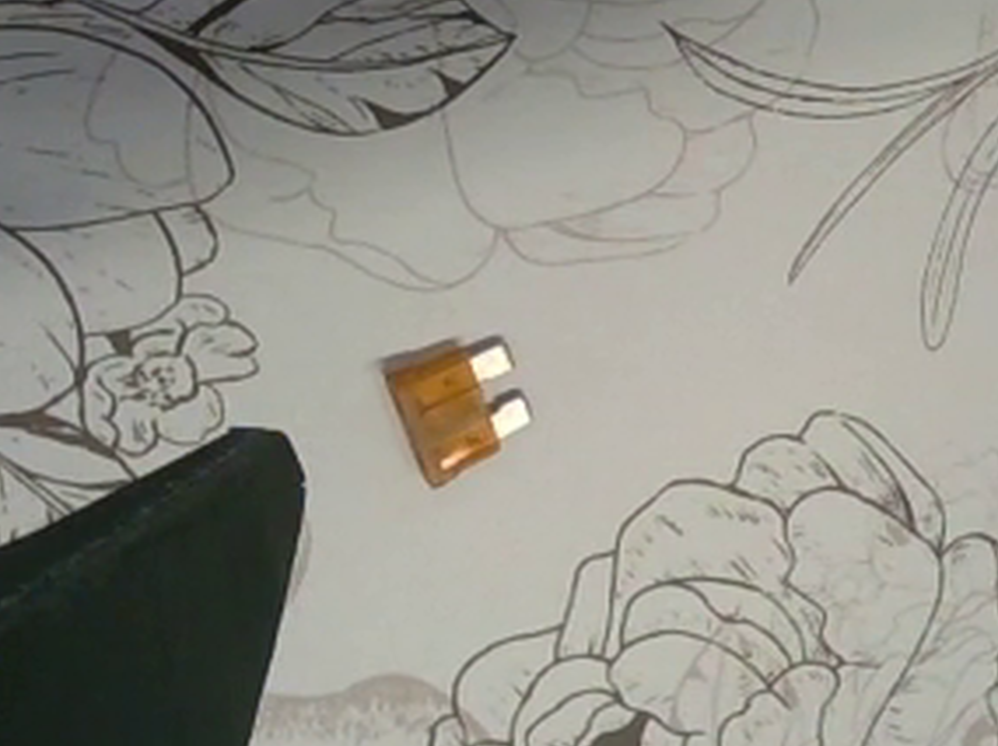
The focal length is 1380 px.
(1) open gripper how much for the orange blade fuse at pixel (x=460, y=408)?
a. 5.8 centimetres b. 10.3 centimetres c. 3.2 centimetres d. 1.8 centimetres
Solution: d
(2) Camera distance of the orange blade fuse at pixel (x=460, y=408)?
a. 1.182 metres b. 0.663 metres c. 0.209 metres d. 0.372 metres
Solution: c
